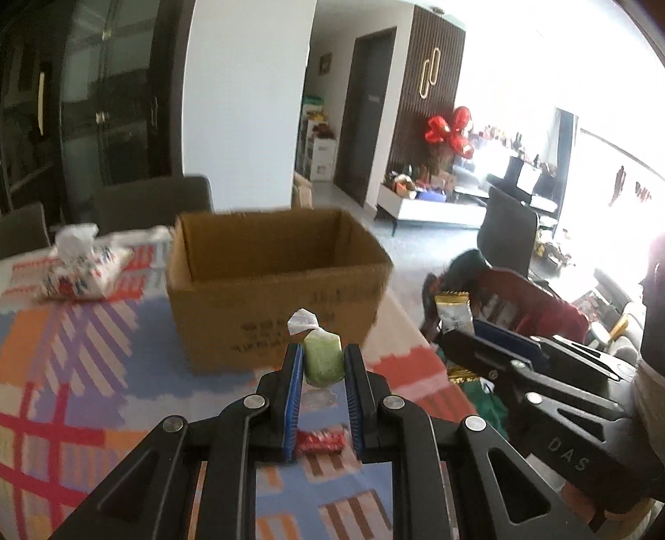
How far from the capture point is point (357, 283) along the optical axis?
27.3 cm

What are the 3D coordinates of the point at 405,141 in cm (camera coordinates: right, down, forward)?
(69.0, -122.2, 228.2)

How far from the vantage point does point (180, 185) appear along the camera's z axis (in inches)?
23.83

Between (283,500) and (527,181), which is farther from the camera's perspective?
(527,181)

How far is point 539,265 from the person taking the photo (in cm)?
172.3

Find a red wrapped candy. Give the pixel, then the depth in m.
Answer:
[320,441], 0.232 m

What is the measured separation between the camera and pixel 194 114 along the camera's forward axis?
100.1cm

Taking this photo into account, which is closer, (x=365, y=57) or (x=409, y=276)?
(x=409, y=276)

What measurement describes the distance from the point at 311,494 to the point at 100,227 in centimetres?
76.2

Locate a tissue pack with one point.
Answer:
[81,270]

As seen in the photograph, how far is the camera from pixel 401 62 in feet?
6.13

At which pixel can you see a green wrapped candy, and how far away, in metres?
(323, 362), 0.113 metres

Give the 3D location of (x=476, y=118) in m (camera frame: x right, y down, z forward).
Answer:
(1.574, -1.672, 2.303)

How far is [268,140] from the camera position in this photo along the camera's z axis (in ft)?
4.04

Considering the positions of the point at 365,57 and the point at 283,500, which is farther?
the point at 365,57

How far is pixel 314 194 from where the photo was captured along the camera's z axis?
3.06 m

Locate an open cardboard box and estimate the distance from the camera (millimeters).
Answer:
(278,287), 239 millimeters

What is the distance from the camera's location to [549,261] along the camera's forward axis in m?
1.81

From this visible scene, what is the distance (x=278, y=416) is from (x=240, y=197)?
1431 mm

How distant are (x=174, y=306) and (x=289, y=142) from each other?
1.28 m

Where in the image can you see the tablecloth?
(63, 380)

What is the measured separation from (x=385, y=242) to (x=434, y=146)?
1.12 metres
